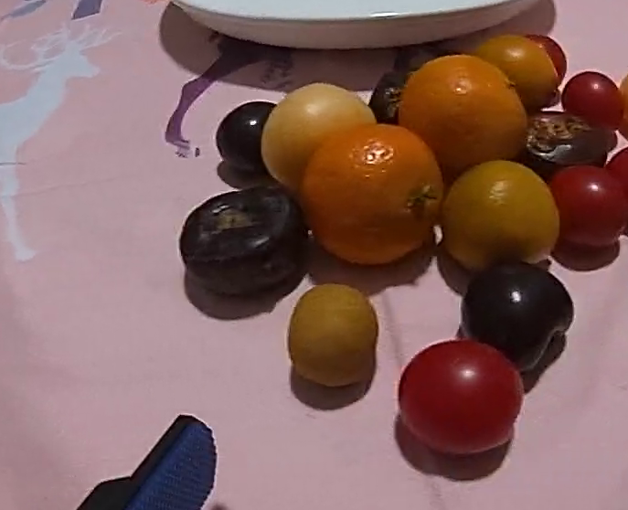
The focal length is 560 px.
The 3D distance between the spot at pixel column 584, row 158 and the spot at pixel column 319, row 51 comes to 15.9 cm.
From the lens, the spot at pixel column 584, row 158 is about 19.1 cm away.
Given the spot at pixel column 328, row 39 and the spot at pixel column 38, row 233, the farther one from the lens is the spot at pixel column 328, row 39.
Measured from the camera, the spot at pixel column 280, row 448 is 15.0 cm away.
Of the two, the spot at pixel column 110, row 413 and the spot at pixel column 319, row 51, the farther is the spot at pixel column 319, row 51.
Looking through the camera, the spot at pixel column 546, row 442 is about 13.8 cm away.
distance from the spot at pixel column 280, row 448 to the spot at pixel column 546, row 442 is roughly 7.3 cm
